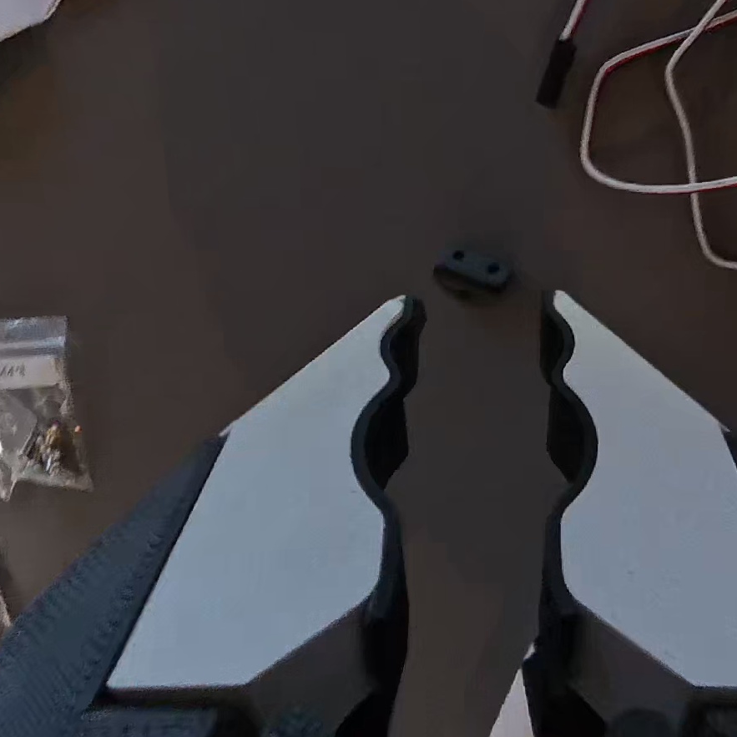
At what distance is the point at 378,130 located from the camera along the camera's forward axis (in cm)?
18.1

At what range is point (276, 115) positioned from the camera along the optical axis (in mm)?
197

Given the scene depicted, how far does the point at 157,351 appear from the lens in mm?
238

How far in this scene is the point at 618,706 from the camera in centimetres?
6.7

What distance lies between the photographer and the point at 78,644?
0.074 metres

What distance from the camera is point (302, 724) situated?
6.2 centimetres

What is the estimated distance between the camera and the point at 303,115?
0.193 m

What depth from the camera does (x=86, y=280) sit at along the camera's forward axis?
249mm

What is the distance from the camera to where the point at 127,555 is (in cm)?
8.4
